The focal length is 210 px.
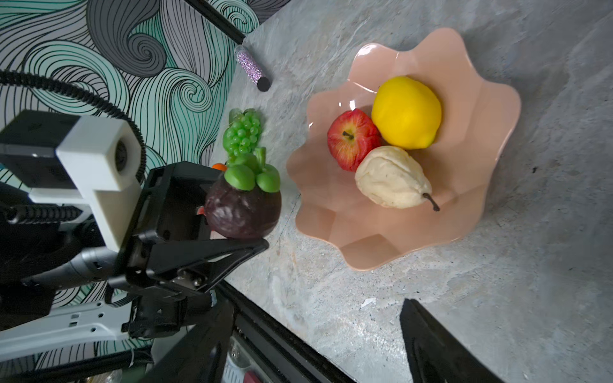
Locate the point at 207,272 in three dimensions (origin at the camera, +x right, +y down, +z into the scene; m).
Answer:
(-0.092, 0.067, 0.184)

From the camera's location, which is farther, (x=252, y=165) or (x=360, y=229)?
(x=360, y=229)

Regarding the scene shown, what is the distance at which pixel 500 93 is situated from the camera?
0.172m

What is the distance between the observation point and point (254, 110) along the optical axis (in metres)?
0.549

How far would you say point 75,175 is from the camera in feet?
0.368

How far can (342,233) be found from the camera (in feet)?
0.857

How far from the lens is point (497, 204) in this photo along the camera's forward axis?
0.205 meters

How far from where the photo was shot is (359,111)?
25.7cm

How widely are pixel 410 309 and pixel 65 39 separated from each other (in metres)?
0.841

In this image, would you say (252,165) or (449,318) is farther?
(449,318)

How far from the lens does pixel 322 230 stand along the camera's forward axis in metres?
0.268

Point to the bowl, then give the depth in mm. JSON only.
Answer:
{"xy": [480, 132], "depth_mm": 189}

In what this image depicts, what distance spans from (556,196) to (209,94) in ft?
2.843

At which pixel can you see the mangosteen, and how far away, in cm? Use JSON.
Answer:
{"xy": [243, 209], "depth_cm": 15.3}

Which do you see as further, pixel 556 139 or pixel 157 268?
pixel 556 139

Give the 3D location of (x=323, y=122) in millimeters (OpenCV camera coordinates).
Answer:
(13, -94, 327)

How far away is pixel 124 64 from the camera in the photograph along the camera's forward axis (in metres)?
0.584

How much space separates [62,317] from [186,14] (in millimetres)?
791
